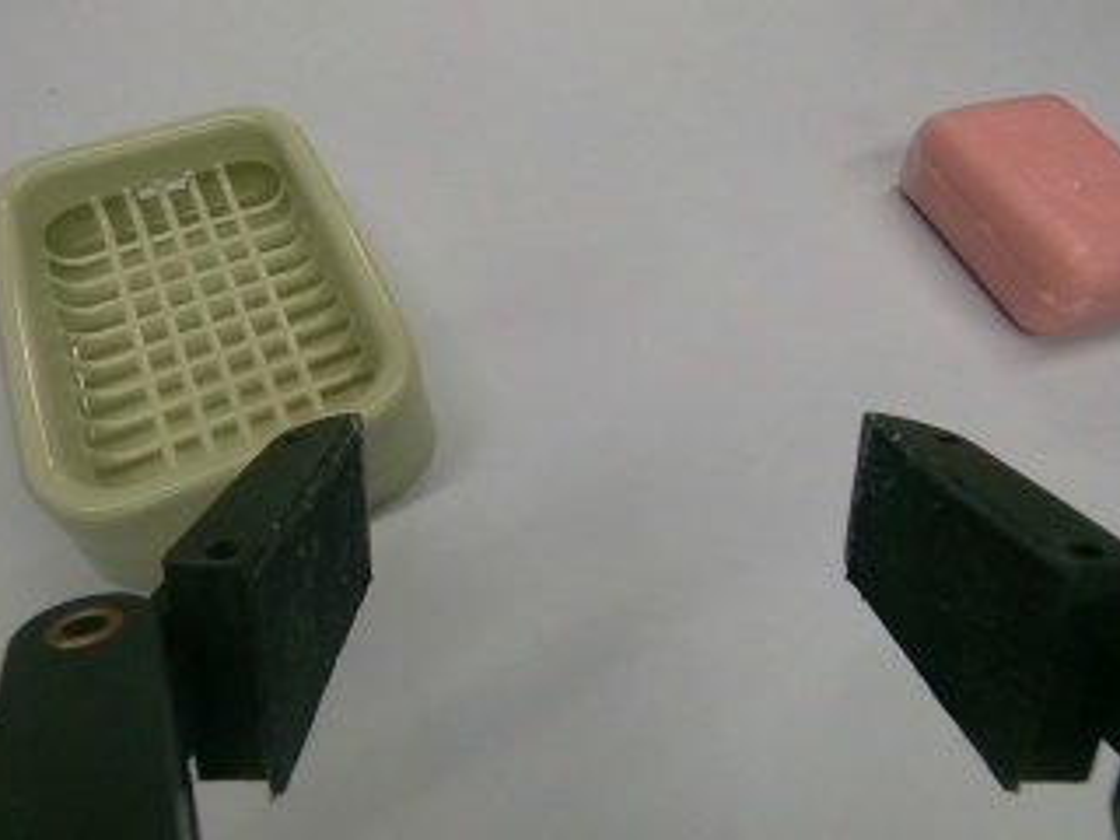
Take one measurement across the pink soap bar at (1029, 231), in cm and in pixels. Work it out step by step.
Real span ≈ 5.8 cm
Edges: (981, 280), (1115, 146)
Span in pixels = √((1115 - 981)² + (280 - 146)²) = 190 px
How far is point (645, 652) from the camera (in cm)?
16.5
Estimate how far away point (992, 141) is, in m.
0.23
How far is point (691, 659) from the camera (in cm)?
16.5
